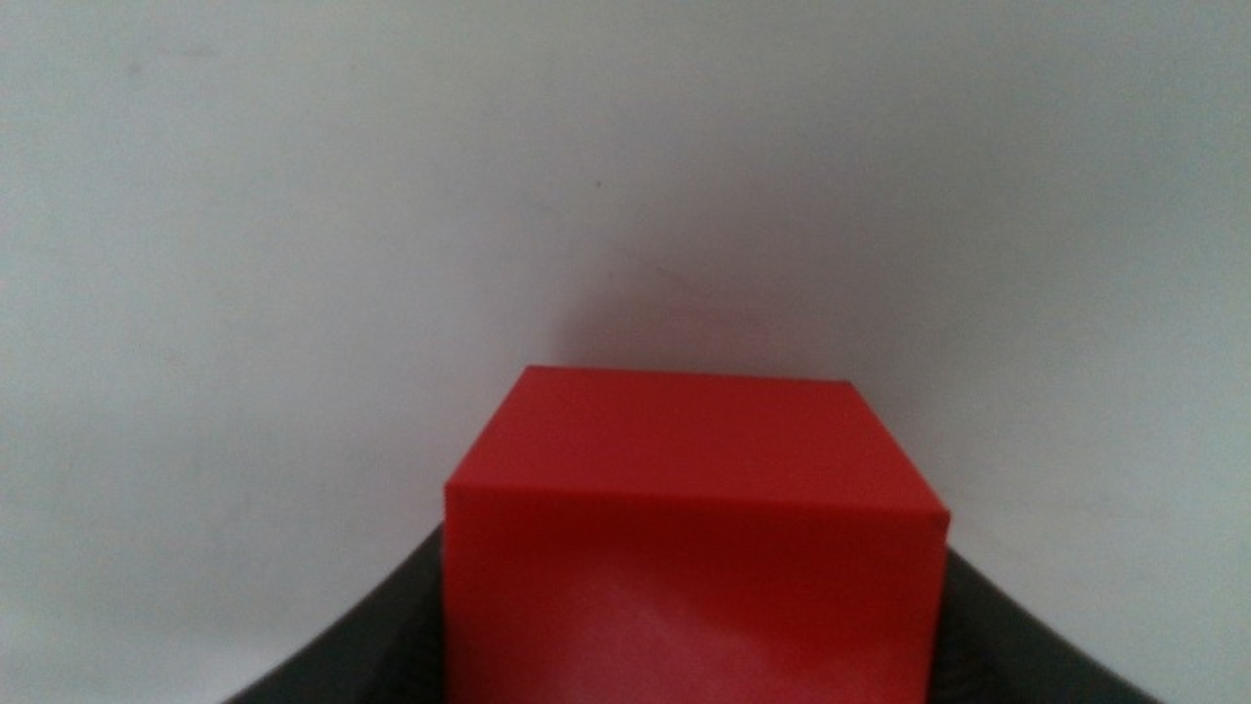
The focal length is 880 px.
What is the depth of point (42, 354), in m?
0.152
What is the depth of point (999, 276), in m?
0.143
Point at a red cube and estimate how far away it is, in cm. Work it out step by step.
Pixel: (689, 532)
Edges: (444, 535), (945, 535)
Span in pixels = 945 - 444 = 501 px
Physical span ~ 5.2 cm
Depth = focal length * physical span / span in pixels = 880 * 5.2 / 501 = 9.1 cm
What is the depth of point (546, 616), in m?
0.092
